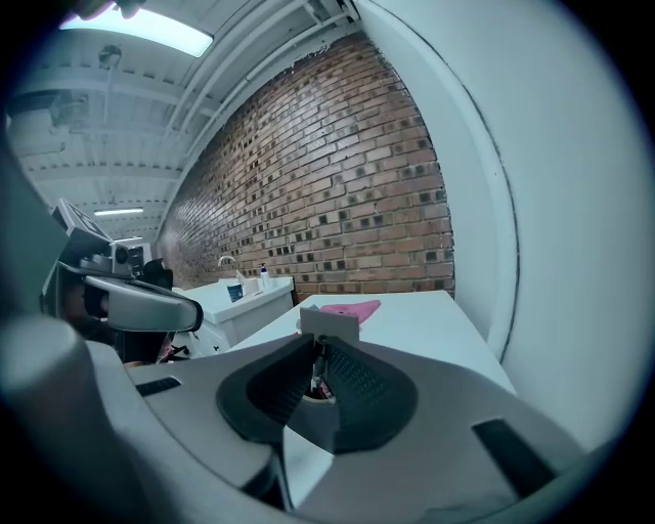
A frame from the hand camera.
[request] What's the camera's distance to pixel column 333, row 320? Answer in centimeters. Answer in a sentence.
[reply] Its depth is about 16.2cm.
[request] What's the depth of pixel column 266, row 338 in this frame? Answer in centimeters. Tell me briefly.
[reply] 41.0cm, roughly.
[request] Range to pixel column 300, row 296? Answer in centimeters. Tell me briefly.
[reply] About 93.3cm from the camera.
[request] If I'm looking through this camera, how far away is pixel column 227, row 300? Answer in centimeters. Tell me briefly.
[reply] 71.9cm or so.
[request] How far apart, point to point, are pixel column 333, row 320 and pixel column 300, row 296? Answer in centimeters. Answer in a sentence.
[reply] I'd say 80.2cm.
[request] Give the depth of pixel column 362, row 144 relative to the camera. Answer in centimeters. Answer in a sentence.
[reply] It's roughly 62.2cm from the lens.
